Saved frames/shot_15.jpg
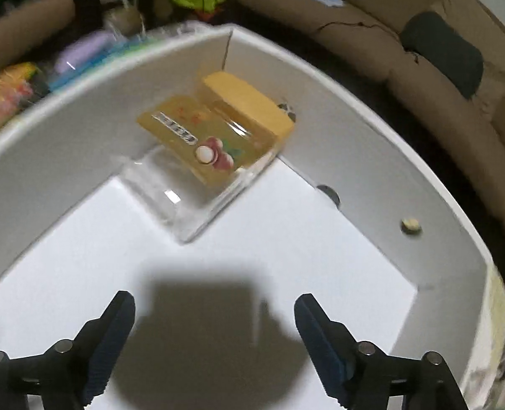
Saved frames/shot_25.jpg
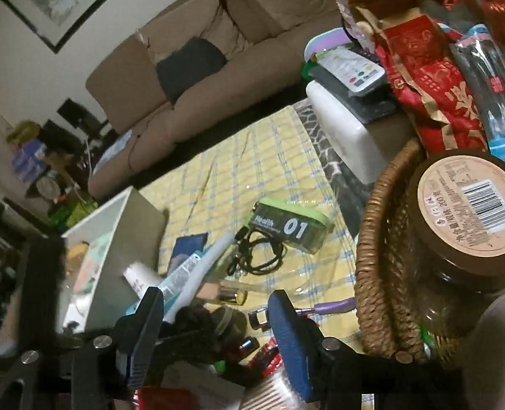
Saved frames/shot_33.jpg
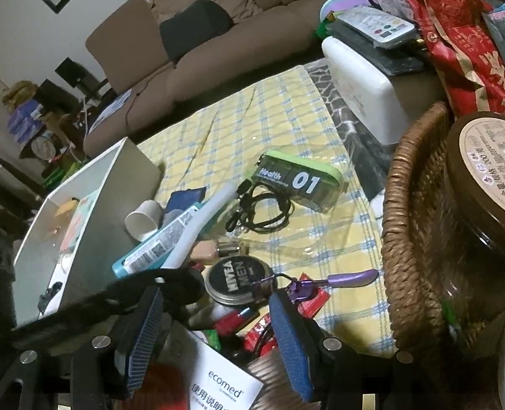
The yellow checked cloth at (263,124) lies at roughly 0.40 meters from the camera.
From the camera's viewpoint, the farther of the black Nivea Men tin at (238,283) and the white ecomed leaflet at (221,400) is the black Nivea Men tin.
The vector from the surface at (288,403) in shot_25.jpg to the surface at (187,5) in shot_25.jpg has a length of 1.63 meters.
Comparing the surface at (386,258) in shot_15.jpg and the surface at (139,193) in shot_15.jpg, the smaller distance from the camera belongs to the surface at (139,193) in shot_15.jpg.
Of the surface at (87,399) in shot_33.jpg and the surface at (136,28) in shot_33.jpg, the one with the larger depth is the surface at (136,28) in shot_33.jpg.
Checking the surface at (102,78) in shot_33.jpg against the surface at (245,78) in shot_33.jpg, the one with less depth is the surface at (245,78) in shot_33.jpg.
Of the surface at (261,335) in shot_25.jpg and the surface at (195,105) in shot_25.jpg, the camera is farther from the surface at (195,105) in shot_25.jpg.
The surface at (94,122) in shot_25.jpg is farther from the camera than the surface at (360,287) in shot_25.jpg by 1.51 meters.
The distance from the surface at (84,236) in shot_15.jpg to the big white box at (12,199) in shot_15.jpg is 0.06 meters.
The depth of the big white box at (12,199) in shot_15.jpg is 0.12 meters.
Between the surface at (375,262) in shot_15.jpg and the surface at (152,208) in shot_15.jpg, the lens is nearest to the surface at (152,208) in shot_15.jpg.
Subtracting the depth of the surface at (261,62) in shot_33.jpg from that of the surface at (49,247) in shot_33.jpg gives -0.41 meters.
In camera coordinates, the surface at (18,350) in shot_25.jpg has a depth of 0.08 meters.
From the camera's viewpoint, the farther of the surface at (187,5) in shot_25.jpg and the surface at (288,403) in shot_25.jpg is the surface at (187,5) in shot_25.jpg.
